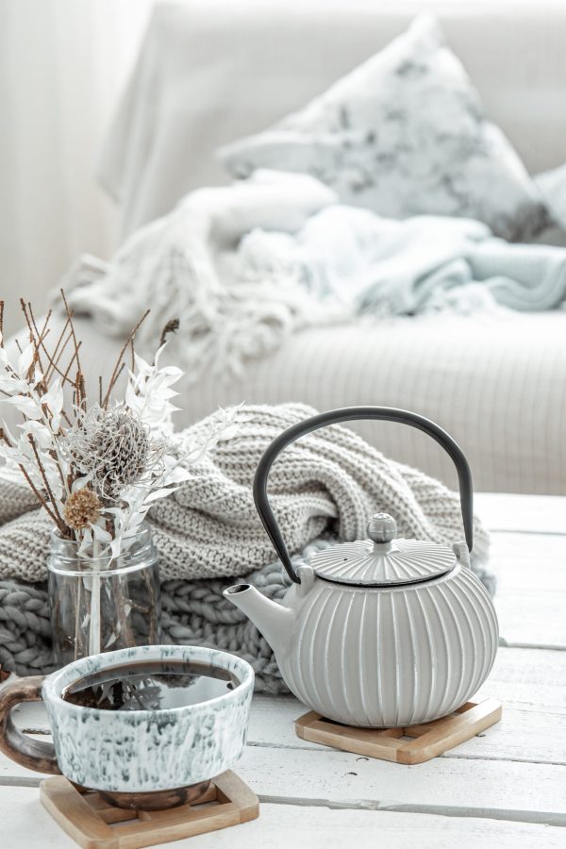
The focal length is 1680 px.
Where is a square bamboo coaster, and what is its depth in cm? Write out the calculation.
Position in the image: (403, 737)
Edge pixels: (297, 735), (497, 722)
Apparent size = √((497 − 297)² + (735 − 722)²) = 200 px
Actual size ≈ 12.8 cm
Distance = focal length × actual size / apparent size = 1680 × 12.8 / 200 = 107.5 cm
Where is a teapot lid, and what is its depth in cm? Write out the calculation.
Position in the image: (384, 558)
Edge pixels: (310, 560), (456, 557)
Apparent size = √((456 − 310)² + (560 − 557)²) = 146 px
Actual size ≈ 9.4 cm
Distance = focal length × actual size / apparent size = 1680 × 9.4 / 146 = 108.2 cm
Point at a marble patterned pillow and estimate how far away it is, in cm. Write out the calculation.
Position in the image: (405, 142)
Edge pixels: (221, 148), (524, 168)
Apparent size = √((524 − 221)² + (168 − 148)²) = 304 px
Actual size ≈ 50.3 cm
Distance = focal length × actual size / apparent size = 1680 × 50.3 / 304 = 278.0 cm
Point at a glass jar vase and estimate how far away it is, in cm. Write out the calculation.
Position in the image: (102, 596)
Edge pixels: (55, 660), (151, 534)
Apparent size = √((151 − 55)² + (660 − 534)²) = 158 px
Actual size ≈ 10.4 cm
Distance = focal length × actual size / apparent size = 1680 × 10.4 / 158 = 110.6 cm
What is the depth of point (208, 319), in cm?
228.3
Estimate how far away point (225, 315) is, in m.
2.321
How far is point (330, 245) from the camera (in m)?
2.552
